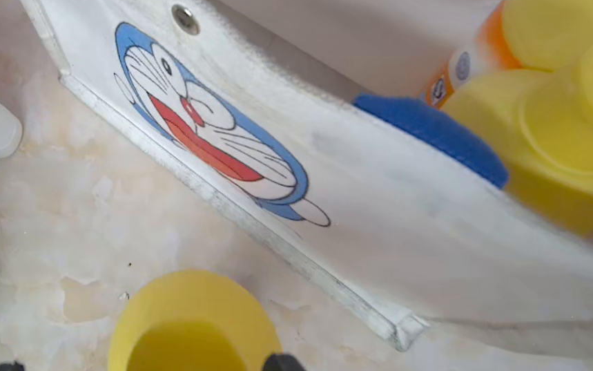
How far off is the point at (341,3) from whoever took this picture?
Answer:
31.8 cm from the camera.
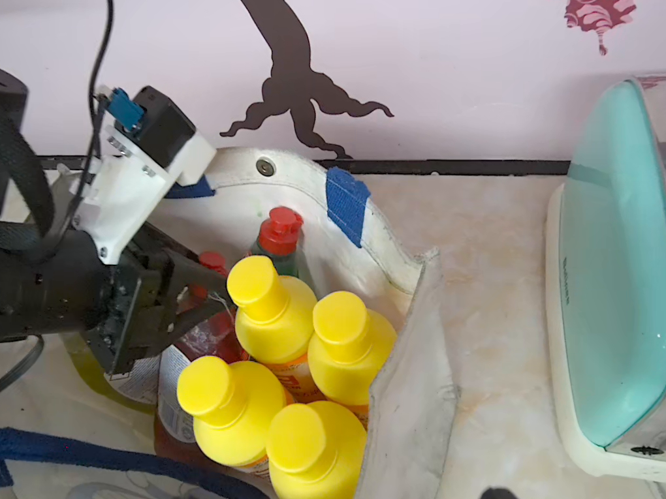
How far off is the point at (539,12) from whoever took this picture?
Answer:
44.6 cm from the camera.
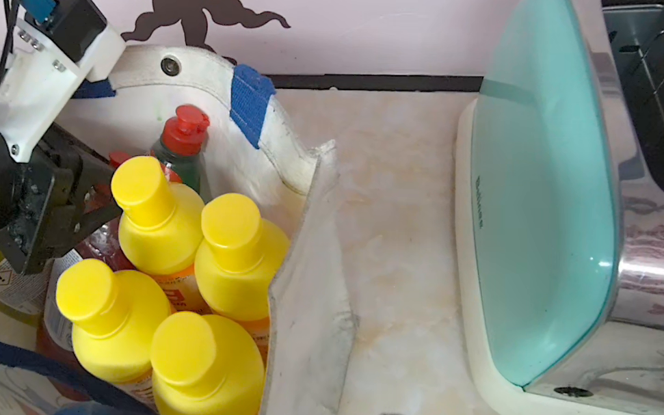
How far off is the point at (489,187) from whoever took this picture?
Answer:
40.3 cm from the camera.
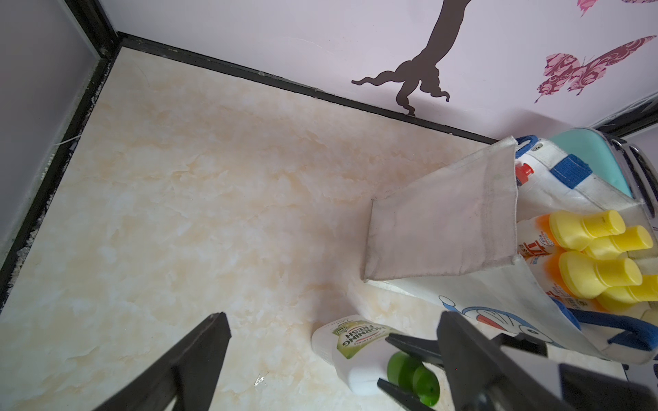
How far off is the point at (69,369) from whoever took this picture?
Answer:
25.4 cm from the camera.
